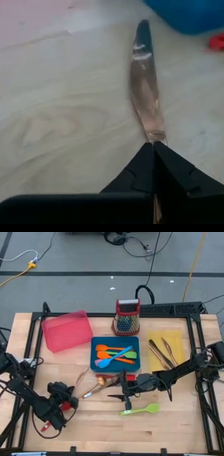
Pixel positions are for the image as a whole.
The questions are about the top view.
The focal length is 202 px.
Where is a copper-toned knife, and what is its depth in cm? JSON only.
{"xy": [145, 87], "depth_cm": 12.5}
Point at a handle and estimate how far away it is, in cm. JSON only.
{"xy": [150, 138], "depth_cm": 11.0}
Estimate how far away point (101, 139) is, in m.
0.11
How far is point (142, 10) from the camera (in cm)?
16.7
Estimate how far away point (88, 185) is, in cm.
9.9
